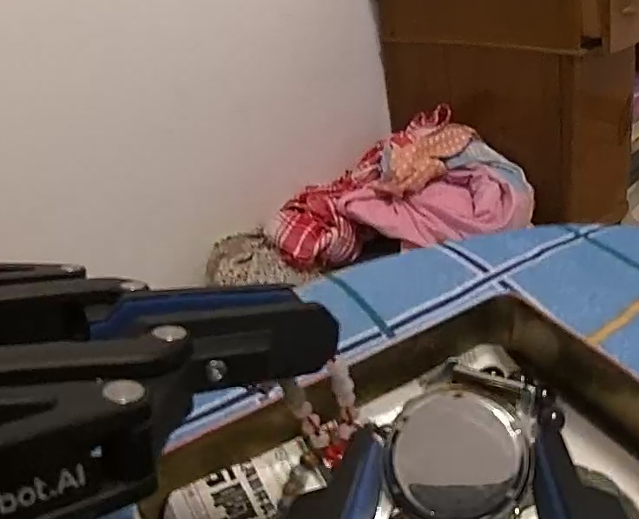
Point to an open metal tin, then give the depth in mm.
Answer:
[635, 390], 181 mm

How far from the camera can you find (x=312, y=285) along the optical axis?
1.154ft

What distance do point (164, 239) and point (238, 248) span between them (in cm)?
17.3

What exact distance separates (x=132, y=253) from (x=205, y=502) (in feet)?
3.22

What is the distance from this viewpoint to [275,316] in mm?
126

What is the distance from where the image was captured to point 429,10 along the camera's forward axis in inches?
46.19

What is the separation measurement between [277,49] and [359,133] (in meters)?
0.35

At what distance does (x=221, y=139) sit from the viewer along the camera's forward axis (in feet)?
3.85

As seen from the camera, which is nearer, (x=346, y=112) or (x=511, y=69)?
(x=511, y=69)

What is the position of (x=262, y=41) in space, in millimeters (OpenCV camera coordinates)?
(-150, -495, 1147)

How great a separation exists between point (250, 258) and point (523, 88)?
0.71m

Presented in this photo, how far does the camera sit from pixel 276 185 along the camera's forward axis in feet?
4.29

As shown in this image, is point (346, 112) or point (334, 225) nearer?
point (334, 225)

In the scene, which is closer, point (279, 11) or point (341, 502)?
point (341, 502)

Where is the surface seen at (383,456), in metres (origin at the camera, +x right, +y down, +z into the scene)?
(0.013, 0.044, 0.114)

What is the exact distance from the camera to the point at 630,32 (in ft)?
3.17

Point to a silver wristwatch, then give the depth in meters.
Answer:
[453, 459], 0.109 meters

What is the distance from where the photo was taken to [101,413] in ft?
0.24

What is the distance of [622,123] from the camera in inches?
45.28
